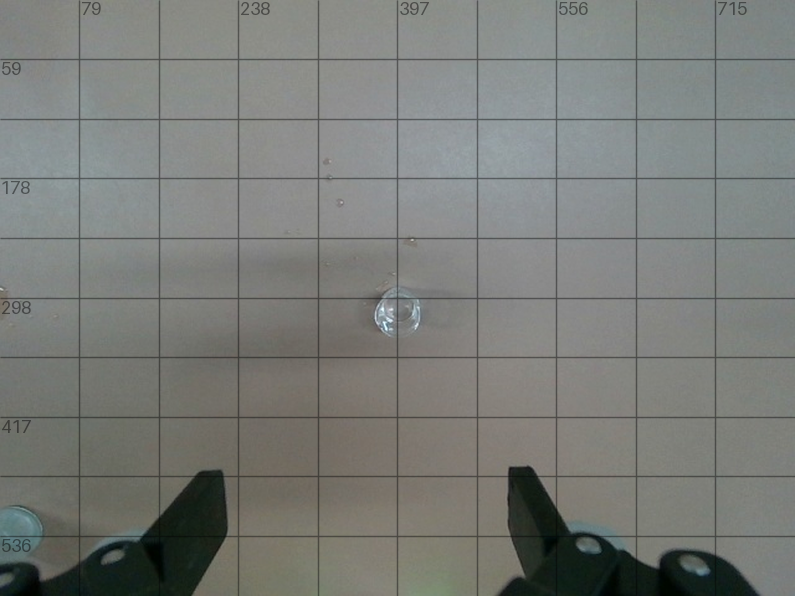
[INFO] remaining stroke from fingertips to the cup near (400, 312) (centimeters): 43.4
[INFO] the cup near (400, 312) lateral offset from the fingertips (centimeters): right: 1.5
